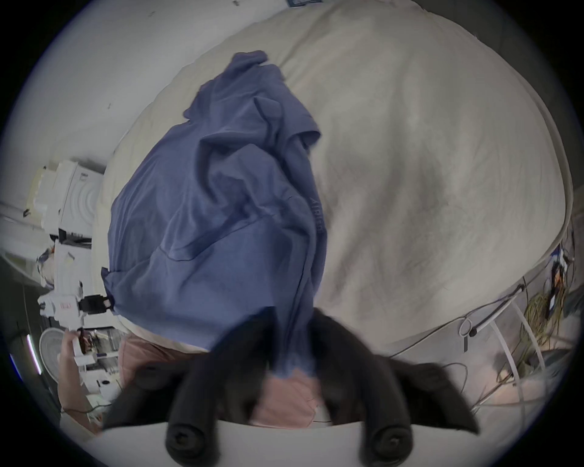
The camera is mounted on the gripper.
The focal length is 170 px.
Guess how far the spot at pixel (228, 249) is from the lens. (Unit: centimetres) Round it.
The camera is 16 cm from the spot at pixel (228, 249).
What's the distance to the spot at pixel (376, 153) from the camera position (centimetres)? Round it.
Depth: 13 cm.
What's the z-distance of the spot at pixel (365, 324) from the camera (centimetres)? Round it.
The depth is 12 cm.
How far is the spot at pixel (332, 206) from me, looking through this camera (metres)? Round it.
I'd estimate 0.14 m.
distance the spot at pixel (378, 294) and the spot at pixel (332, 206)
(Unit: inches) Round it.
approx 3 in
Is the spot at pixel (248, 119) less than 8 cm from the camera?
No.
